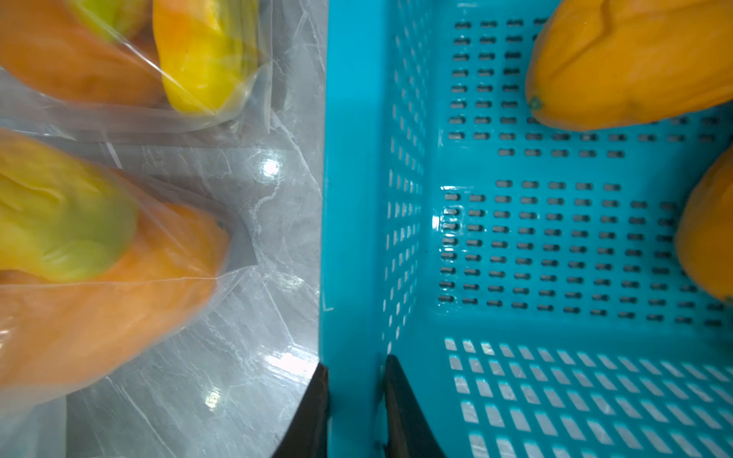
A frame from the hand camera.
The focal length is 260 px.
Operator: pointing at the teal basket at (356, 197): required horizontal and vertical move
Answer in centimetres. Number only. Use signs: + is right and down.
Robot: [-0.1, -6.3]
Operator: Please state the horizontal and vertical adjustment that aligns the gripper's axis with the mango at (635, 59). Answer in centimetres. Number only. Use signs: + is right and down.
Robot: [+10.7, -9.7]
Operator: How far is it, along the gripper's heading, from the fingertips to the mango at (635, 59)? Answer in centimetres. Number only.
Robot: 5.4
